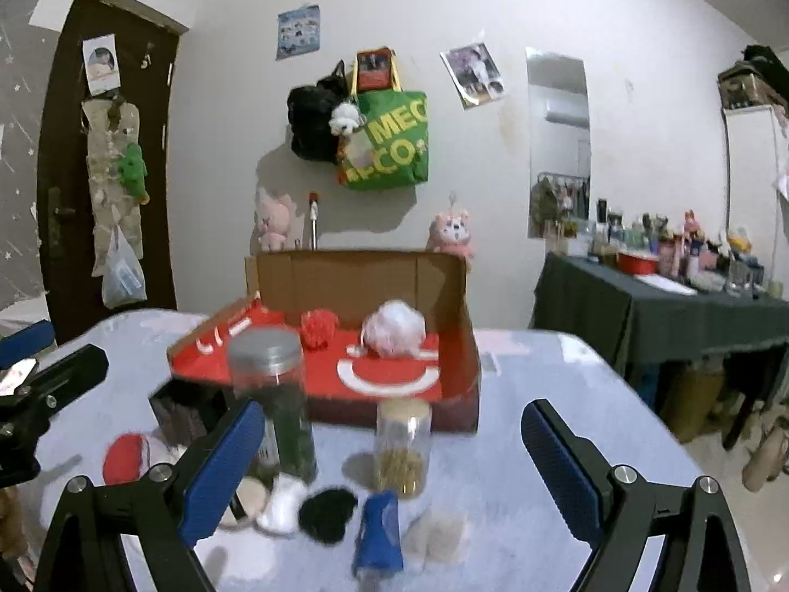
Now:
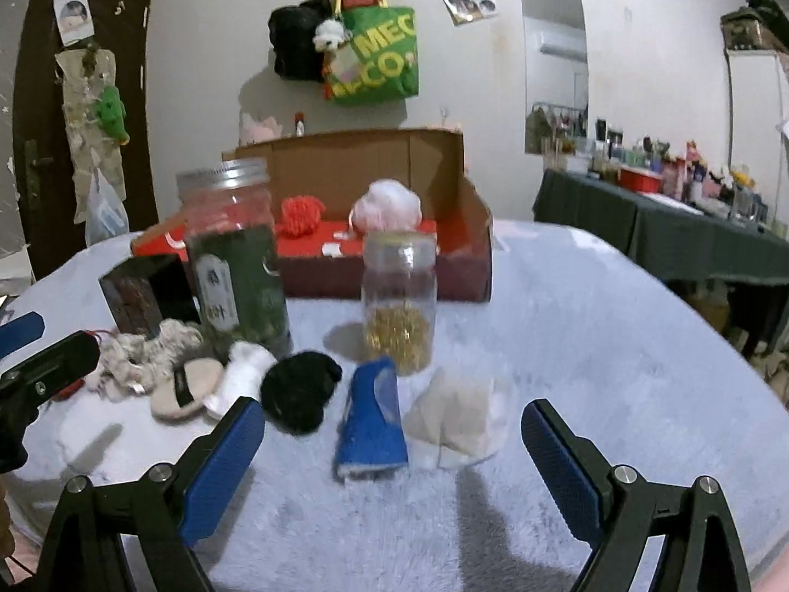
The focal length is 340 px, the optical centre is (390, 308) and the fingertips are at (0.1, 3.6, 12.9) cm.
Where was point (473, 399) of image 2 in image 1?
[450, 528]
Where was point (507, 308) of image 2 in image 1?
[490, 439]
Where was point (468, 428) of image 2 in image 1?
[445, 547]
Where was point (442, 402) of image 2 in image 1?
[428, 531]
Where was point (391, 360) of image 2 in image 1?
[394, 494]
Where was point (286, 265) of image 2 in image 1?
[311, 402]
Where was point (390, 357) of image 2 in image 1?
[394, 491]
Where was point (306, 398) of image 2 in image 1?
[333, 522]
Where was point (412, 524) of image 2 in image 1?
out of view
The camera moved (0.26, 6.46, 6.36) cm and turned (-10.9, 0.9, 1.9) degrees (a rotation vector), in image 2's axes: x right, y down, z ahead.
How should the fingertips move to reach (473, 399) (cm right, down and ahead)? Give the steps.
Same point in image 1: (450, 528)
Lens distortion: too large to triangulate
Estimated depth ≈ 15.4 cm
Right of the camera ≈ 3.9 cm
Down from the camera ≈ 4.4 cm
From the fingertips = (right, down, depth) − fingertips = (3.9, 4.4, 15.4) − (0.1, 3.6, 12.9) = (3.8, 0.8, 2.5) cm
Between the fingers? no
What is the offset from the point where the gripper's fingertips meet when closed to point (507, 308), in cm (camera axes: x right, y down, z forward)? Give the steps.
Same point in image 1: (490, 439)
Lens distortion: too large to triangulate
Estimated depth ≈ 26.2 cm
Right of the camera ≈ 9.4 cm
Down from the camera ≈ 0.0 cm
From the fingertips = (right, down, depth) − fingertips = (9.4, 0.0, 26.2) − (0.1, 3.6, 12.9) = (9.3, -3.6, 13.3) cm
Between the fingers? no
